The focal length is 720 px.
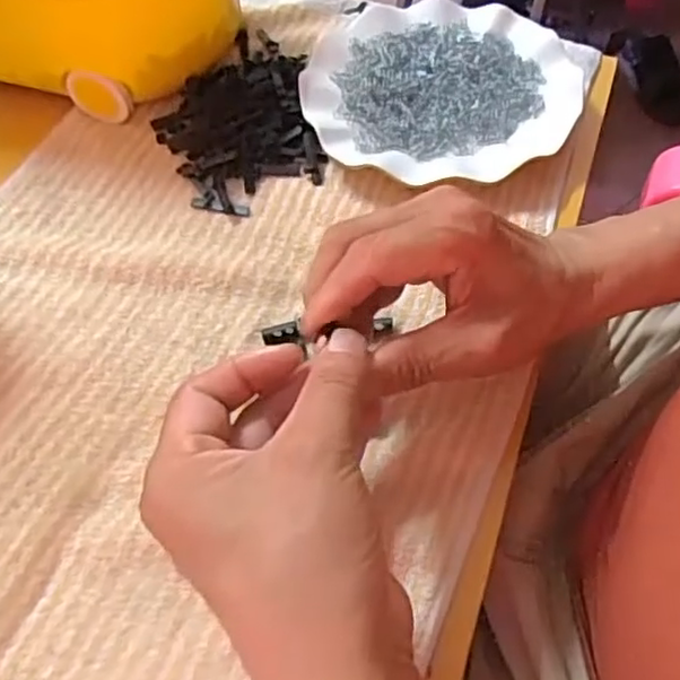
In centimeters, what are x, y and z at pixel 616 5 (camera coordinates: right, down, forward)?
(58.0, -70.9, 136.2)

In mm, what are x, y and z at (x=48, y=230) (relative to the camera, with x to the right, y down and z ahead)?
(-159, -67, 455)

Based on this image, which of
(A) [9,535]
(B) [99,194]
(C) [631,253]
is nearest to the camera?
(C) [631,253]

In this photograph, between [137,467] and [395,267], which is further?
[137,467]

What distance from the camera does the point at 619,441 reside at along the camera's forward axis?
379mm

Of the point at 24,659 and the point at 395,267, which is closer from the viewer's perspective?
the point at 395,267

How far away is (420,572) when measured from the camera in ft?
1.081

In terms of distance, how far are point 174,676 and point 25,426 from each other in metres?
0.141

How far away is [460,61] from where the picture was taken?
18.95 inches

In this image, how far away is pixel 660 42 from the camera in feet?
3.844

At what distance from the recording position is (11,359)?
0.413m

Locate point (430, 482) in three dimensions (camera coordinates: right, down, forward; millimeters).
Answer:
(47, 65, 351)

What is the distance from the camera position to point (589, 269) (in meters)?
0.311

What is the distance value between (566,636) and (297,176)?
29.9cm

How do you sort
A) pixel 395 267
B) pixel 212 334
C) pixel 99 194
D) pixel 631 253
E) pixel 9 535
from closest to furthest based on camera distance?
1. pixel 395 267
2. pixel 631 253
3. pixel 9 535
4. pixel 212 334
5. pixel 99 194

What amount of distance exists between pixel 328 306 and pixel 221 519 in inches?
3.59

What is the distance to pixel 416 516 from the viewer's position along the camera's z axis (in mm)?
342

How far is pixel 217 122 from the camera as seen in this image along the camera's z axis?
0.470 m

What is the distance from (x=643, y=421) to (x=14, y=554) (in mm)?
300

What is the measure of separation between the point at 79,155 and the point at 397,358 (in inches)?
11.36

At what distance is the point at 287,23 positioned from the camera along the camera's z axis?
539 mm

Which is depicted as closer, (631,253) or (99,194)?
(631,253)

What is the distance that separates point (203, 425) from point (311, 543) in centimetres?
7.2
